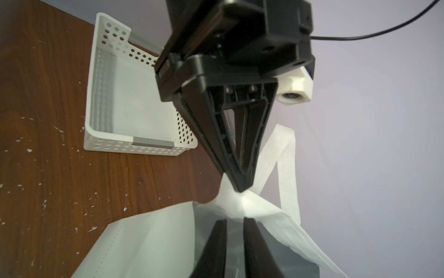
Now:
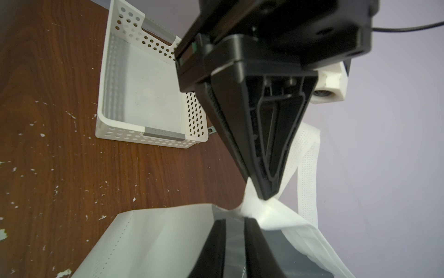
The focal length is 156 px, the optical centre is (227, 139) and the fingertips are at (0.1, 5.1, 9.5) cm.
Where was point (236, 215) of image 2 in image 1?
[214, 207]
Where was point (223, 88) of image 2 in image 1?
[191, 97]
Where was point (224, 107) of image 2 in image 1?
[195, 113]
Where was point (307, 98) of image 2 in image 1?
[270, 101]
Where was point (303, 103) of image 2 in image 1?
[267, 106]
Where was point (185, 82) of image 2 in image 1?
[164, 93]
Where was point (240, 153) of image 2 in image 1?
[214, 152]
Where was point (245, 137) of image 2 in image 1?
[215, 138]
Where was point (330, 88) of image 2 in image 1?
[296, 90]
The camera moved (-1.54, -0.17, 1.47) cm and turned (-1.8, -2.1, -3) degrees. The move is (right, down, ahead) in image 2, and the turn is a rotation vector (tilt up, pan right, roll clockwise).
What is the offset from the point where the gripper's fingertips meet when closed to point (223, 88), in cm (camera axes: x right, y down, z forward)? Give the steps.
In image 1: (191, 97)
Lens distortion: small
Without the rotation = (191, 97) rotated by (1.8, 2.1, 3) degrees = (199, 90)
Parallax in x = 199 - 223 = -24 px
Pixels from centre = 199 - 227 = -28 px
Depth = (focal length * move right - pixels from centre * move ahead) / parallax = (156 * (-1.54) - (-28) * 1.47) / (-24) = (-240.24 - (-41.16)) / (-24) = -199.08 / (-24) = 8.3 cm
Right of the camera: about -0.2 cm
Down from the camera: about -2.5 cm
From the fingertips = (right, down, depth) - fingertips = (-0.2, -2.5, 8.3) - (0.1, 5.1, 9.5) = (-0.3, -7.6, -1.2) cm
Would the fingertips close on that exact spot? no
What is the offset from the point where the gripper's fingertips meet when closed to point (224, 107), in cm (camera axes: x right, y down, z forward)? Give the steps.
In image 1: (195, 113)
Lens distortion: small
Without the rotation = (195, 113) rotated by (1.8, 2.1, 3) degrees = (202, 107)
Parallax in x = 202 - 224 = -22 px
Pixels from centre = 202 - 227 = -25 px
Depth = (focal length * move right - pixels from centre * move ahead) / parallax = (156 * (-1.54) - (-25) * 1.47) / (-22) = (-240.24 - (-36.75)) / (-22) = -203.49 / (-22) = 9.2 cm
Right of the camera = (x - centre x) * depth / focal length = (224 - 227) * 9.2 / 156 = -0.2 cm
Down from the camera = (y - centre y) * depth / focal length = (107 - 139) * 9.2 / 156 = -1.9 cm
From the fingertips = (right, down, depth) - fingertips = (-0.2, -1.9, 9.2) - (0.1, 5.1, 9.5) = (-0.3, -7.0, -0.3) cm
Would the fingertips close on that exact spot? no
